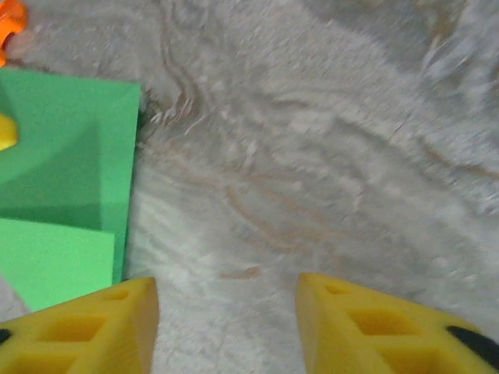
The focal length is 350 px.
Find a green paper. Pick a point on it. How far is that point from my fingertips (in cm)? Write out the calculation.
Where the fingertips would meet: at (227, 292), depth: about 9.3 cm
Green paper: at (59, 186), depth: about 21.1 cm
Ahead = object depth - fingertip depth = 21.1 - 9.3 = 11.8 cm
Right of the fingertips: about -10.2 cm
Down from the fingertips: about -2.0 cm
Total distance = sqrt(ahead^2 + right^2 + down^2) = sqrt(11.8^2 + (-10.2)^2 + (-2.0)^2) = 15.7 cm
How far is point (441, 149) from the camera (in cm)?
16.4
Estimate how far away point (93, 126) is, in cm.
22.7
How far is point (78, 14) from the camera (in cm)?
32.9
